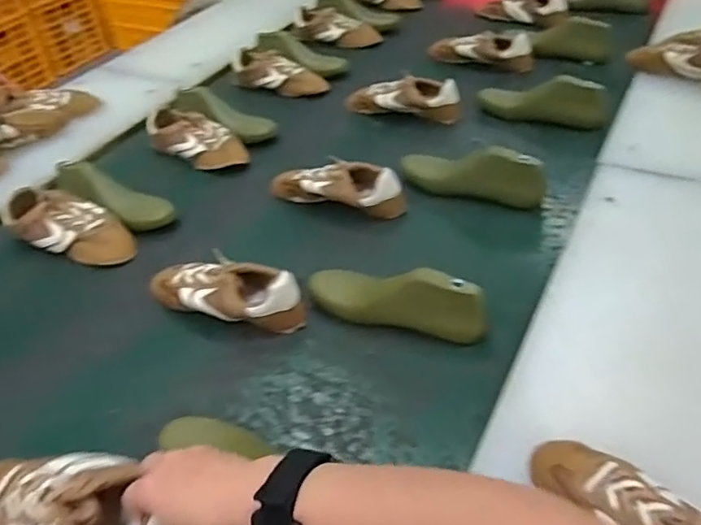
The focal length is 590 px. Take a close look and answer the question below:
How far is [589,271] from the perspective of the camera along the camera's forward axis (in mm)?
700

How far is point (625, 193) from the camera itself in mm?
828

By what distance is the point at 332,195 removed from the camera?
909mm

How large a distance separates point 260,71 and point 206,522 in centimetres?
106.1

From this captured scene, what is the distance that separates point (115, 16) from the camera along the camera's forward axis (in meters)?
2.06

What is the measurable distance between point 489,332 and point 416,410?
13.7 centimetres

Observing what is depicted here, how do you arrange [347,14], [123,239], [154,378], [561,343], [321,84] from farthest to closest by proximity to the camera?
[347,14] → [321,84] → [123,239] → [154,378] → [561,343]

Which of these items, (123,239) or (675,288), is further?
(123,239)

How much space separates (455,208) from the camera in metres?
0.93

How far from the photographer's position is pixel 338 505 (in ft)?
1.08

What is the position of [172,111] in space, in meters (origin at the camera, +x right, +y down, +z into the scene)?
(-0.327, -0.278, 1.092)

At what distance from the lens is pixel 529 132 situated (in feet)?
3.52

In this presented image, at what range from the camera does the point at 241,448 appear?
0.62 m

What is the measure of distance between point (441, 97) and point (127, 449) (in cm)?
78.4

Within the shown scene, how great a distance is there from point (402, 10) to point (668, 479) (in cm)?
131.8

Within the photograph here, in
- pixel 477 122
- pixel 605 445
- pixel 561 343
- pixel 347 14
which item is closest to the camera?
pixel 605 445

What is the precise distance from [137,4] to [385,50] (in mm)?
1120

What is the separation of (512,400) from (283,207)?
0.49m

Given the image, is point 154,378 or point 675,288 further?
point 154,378

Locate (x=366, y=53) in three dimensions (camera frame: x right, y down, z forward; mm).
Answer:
(37, -492, 1395)

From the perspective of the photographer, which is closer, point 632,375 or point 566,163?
point 632,375

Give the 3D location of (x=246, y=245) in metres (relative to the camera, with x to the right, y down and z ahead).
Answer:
(-0.157, -0.025, 0.889)

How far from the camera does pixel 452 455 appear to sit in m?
0.61
